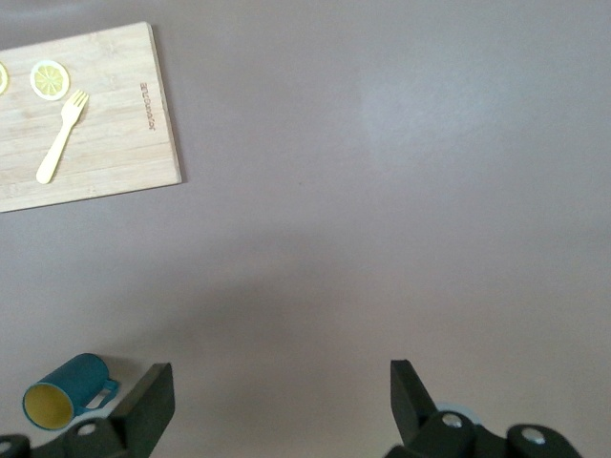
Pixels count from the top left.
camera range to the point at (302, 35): 537 millimetres
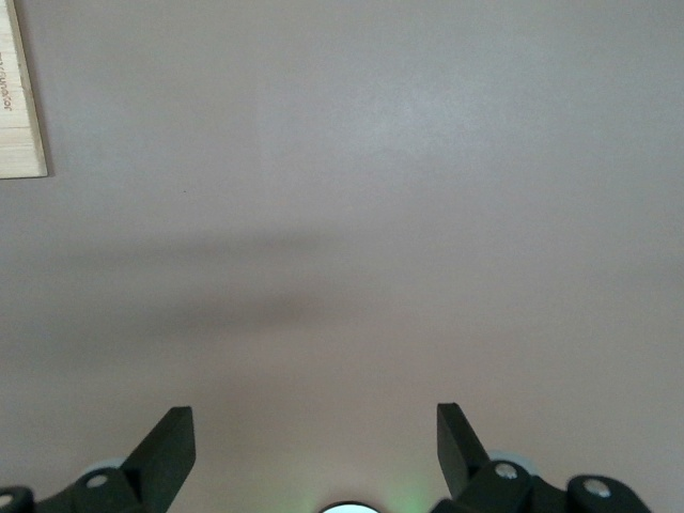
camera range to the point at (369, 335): 616 millimetres
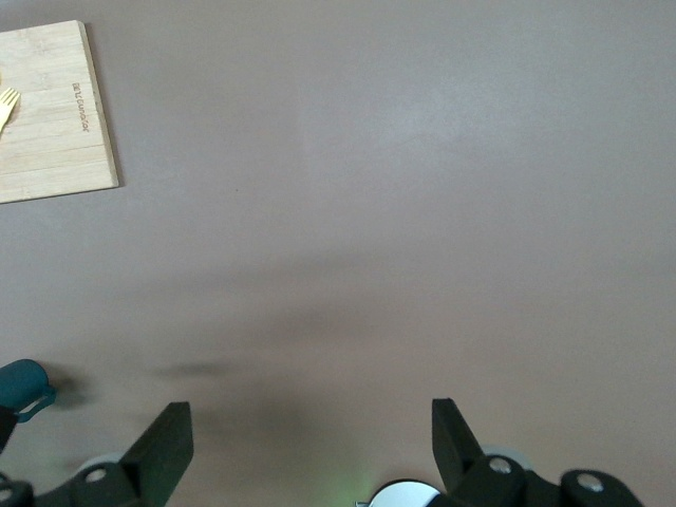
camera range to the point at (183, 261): 651 millimetres
